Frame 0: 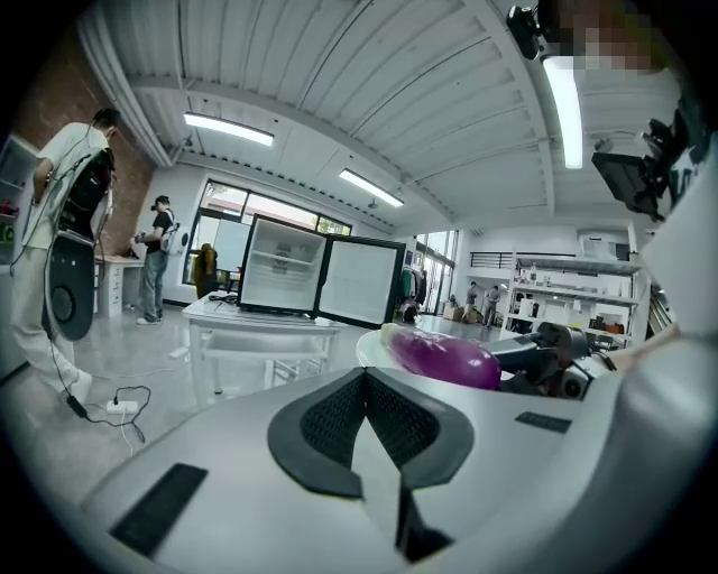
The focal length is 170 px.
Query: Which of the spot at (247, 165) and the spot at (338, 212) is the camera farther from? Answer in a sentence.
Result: The spot at (338, 212) is the more distant one.
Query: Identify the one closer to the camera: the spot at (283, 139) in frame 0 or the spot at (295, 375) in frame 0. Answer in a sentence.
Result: The spot at (295, 375) in frame 0 sits closer.
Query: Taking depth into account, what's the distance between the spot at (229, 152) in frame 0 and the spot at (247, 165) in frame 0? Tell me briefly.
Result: Roughly 0.48 m in a straight line.
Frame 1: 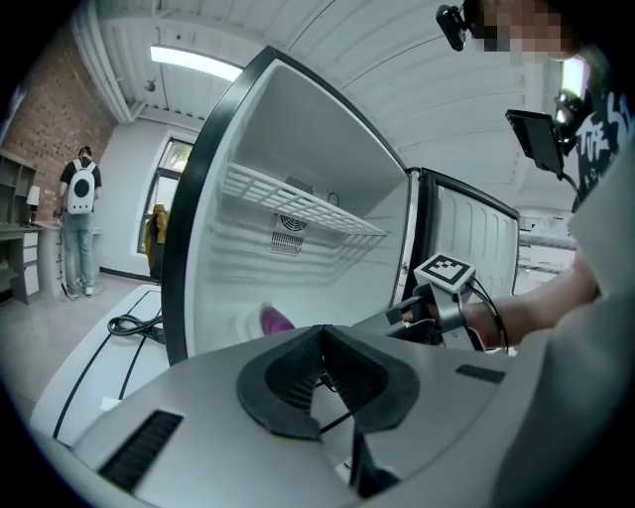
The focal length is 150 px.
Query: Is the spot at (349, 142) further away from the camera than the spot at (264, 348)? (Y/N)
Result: Y
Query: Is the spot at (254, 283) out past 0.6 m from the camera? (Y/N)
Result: N
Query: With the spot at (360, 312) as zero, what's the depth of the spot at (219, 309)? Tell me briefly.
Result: About -0.10 m.
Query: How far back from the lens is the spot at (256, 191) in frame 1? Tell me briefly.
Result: Somewhere near 0.22 m.
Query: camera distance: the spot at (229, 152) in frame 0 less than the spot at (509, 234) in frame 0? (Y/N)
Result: Y
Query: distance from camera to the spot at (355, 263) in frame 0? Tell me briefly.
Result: Looks like 0.89 m.
